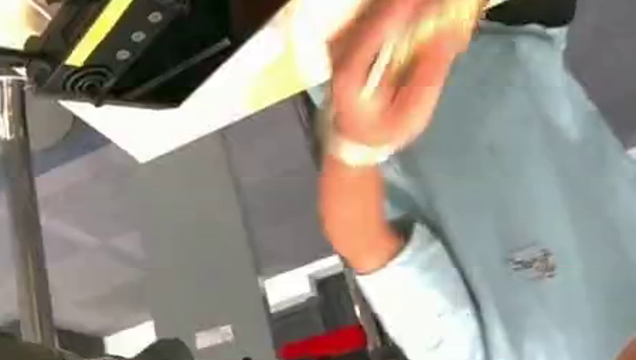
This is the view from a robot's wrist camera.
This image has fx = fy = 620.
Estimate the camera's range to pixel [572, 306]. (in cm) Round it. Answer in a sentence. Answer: From the lens, pixel [572, 306] is about 67 cm away.
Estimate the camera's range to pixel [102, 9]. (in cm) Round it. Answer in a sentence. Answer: From the lens, pixel [102, 9] is about 38 cm away.
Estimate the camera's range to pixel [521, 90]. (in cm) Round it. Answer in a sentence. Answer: From the lens, pixel [521, 90] is about 76 cm away.
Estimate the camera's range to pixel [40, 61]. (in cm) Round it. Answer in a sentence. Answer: From the lens, pixel [40, 61] is about 41 cm away.
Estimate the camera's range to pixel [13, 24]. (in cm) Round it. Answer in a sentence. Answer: From the lens, pixel [13, 24] is about 45 cm away.
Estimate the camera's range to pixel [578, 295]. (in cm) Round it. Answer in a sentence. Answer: From the lens, pixel [578, 295] is about 67 cm away.
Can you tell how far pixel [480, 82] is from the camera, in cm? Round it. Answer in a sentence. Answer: The distance from the camera to pixel [480, 82] is 76 cm.
